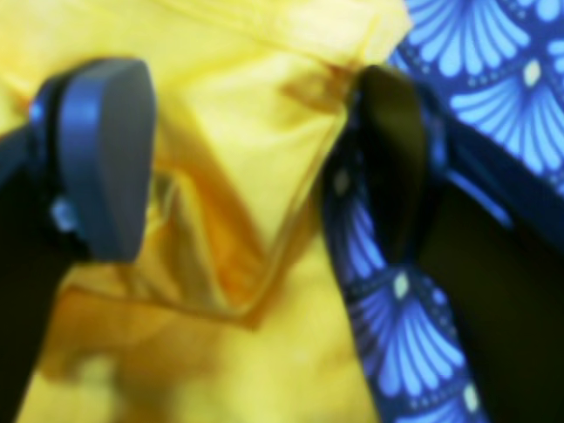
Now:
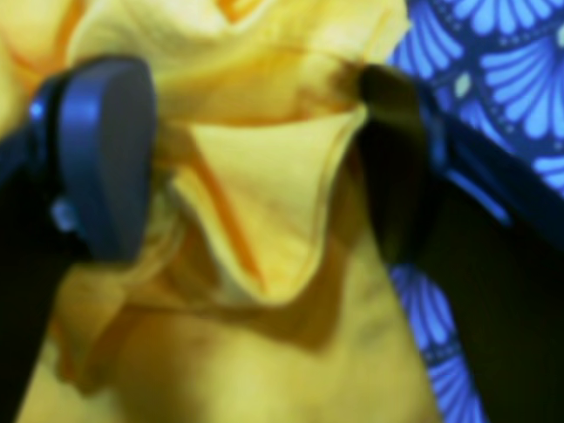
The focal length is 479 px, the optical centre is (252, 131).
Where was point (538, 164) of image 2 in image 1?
hidden
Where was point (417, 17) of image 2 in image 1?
hidden
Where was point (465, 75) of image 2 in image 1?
hidden
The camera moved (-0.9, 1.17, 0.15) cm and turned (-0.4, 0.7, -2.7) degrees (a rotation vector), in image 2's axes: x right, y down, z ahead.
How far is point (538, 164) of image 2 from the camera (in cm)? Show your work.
Match in image 1: hidden, so can't triangulate
Depth by eye: about 11.6 cm
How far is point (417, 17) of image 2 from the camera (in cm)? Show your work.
Match in image 1: hidden, so can't triangulate
Depth by eye: about 12.0 cm
